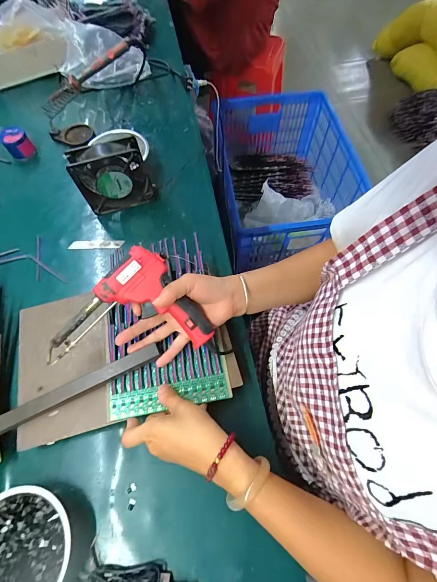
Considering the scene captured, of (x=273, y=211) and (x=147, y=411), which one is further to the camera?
(x=273, y=211)

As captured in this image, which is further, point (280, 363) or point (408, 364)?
point (280, 363)

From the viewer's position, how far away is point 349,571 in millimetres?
284

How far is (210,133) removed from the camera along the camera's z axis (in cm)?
127.3

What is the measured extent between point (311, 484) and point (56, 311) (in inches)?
17.98

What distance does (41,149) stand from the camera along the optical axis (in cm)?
67.5

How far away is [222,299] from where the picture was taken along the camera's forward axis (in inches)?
15.64

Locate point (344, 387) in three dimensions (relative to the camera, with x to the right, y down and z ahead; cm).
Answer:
(11.4, 8.7, 26.9)

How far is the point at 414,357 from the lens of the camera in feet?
0.73

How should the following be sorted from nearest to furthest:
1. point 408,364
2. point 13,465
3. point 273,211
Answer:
1. point 408,364
2. point 13,465
3. point 273,211

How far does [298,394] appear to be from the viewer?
334 millimetres

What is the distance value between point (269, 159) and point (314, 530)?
4.643ft

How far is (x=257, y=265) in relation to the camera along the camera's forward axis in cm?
108.3

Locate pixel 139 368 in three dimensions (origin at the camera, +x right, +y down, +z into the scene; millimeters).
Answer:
(-110, 108, 415)

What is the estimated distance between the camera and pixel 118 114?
70.4 cm

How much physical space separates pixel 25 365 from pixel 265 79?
147.4 centimetres

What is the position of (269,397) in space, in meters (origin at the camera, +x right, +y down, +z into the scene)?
(0.081, 0.168, 0.471)

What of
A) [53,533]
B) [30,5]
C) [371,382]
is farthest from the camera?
[30,5]

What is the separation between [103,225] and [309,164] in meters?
1.05

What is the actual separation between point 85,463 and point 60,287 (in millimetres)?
282

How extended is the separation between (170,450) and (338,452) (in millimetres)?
178

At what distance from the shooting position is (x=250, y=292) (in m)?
0.41

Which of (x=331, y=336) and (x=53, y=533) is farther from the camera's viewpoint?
(x=53, y=533)
